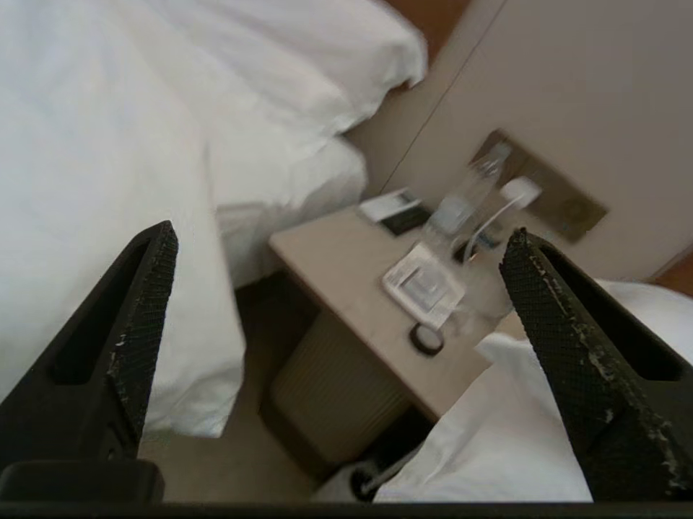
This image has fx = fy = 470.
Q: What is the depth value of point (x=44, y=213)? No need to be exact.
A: approximately 44 cm
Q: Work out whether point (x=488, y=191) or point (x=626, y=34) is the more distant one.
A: point (x=488, y=191)
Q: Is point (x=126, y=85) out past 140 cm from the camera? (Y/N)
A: N
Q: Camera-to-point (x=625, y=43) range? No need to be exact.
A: approximately 83 cm
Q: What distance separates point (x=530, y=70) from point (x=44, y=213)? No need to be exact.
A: approximately 88 cm
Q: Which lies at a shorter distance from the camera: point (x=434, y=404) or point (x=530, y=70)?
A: point (x=434, y=404)
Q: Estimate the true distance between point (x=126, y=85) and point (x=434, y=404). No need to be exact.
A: approximately 63 cm
